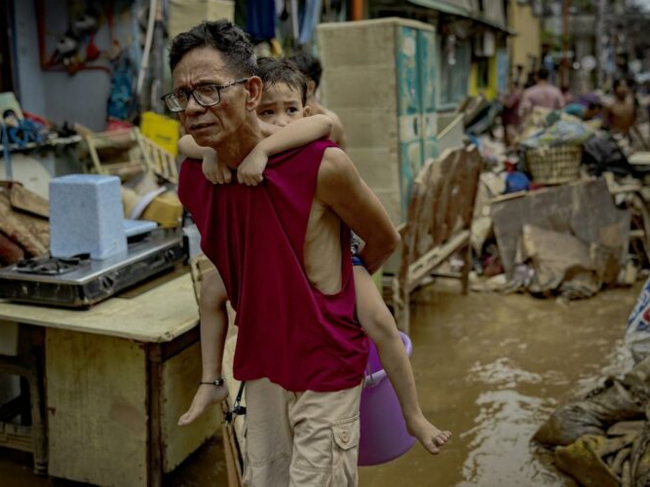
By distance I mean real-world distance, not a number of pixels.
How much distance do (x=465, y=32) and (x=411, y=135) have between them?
35.1ft

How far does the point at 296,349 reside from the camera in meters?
2.09

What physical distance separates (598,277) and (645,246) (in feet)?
2.71

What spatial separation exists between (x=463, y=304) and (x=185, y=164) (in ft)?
15.8

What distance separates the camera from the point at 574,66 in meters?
34.9

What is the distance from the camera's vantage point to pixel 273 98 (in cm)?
262

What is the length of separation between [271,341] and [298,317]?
4.8 inches

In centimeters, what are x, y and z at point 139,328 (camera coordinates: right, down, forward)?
(-78, 36, 320)

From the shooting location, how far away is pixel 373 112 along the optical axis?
18.6 feet

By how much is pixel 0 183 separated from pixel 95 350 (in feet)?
4.66

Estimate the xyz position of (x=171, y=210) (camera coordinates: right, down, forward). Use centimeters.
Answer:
(-91, -19, 453)

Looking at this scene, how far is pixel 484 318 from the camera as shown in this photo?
20.8 feet

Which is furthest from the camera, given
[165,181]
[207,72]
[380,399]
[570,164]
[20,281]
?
[570,164]

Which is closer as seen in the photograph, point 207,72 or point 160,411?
point 207,72

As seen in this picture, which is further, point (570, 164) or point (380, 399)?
point (570, 164)

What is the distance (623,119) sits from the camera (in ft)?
44.3

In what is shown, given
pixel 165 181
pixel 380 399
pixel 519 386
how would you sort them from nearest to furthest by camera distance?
1. pixel 380 399
2. pixel 519 386
3. pixel 165 181

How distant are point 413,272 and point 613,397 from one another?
192 cm

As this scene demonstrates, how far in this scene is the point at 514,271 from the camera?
7.13 m

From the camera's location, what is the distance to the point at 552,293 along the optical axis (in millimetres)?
6819

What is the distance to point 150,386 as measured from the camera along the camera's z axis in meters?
3.41

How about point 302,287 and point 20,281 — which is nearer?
point 302,287

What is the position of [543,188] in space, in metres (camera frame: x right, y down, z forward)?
(2.17, -0.55, 7.73)
